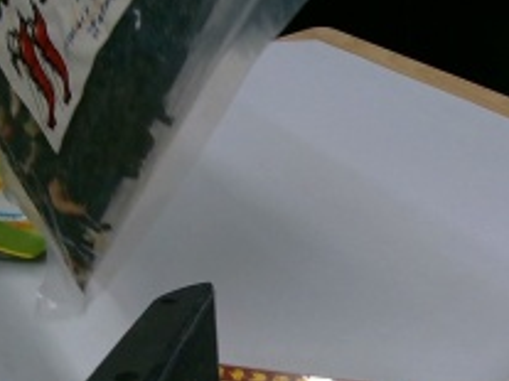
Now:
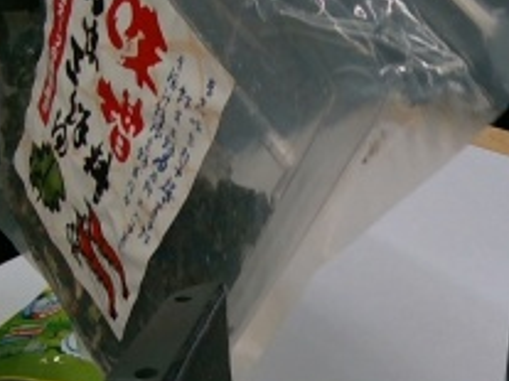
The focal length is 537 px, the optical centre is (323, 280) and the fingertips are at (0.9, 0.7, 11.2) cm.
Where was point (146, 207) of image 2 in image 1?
out of view
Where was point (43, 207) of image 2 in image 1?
out of view
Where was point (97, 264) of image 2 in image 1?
[38, 71]
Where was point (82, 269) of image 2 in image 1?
[21, 79]
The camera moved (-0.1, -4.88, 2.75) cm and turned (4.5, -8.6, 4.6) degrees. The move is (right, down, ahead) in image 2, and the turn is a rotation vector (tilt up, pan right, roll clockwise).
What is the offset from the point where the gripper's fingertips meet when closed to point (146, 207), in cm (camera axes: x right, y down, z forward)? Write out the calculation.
Match in image 1: out of view, so can't triangulate
Estimated depth ≈ 17.0 cm
Right of the camera = (x - centre x) · depth / focal length = (146 - 323) · 17.0 / 537 = -5.6 cm
Down from the camera = (y - centre y) · depth / focal length = (207 - 280) · 17.0 / 537 = -2.3 cm
From the fingertips = (right, down, depth) - fingertips = (-5.6, -2.3, 17.0) - (0.9, 0.7, 11.2) = (-6.5, -3.0, 5.8) cm
Between the fingers? no
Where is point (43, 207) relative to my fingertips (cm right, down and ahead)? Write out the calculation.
Match in image 1: out of view, so can't triangulate
Estimated depth ≈ 22.3 cm
Right of the camera ≈ -11.8 cm
Down from the camera ≈ -3.0 cm
From the fingertips = (right, down, depth) - fingertips = (-11.8, -3.0, 22.3) - (0.9, 0.7, 11.2) = (-12.7, -3.7, 11.1) cm
Between the fingers? no
